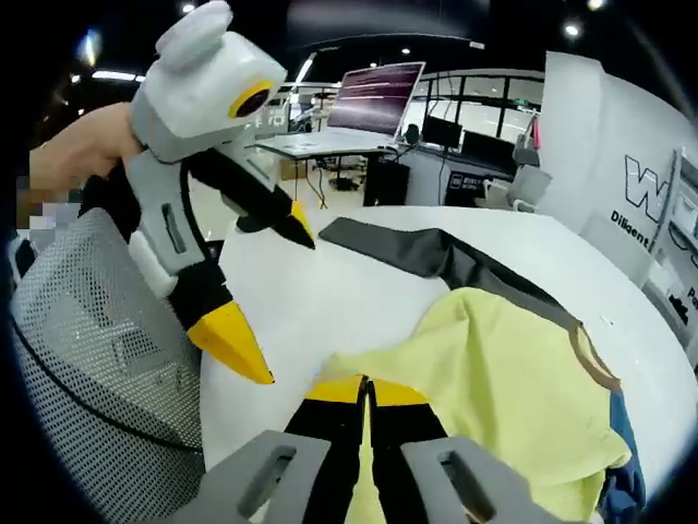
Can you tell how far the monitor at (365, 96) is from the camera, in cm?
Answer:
The range from the camera to the monitor at (365, 96) is 49.6 cm.
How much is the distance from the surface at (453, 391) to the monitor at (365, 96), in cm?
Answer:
Going straight from the surface at (453, 391) to the monitor at (365, 96) covers 67.6 cm.
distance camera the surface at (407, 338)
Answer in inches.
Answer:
From the lens, the surface at (407, 338) is about 8.2 in away.
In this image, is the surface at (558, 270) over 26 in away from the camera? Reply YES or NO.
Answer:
NO
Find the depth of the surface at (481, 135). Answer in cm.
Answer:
From the lens, the surface at (481, 135) is about 261.2 cm away.
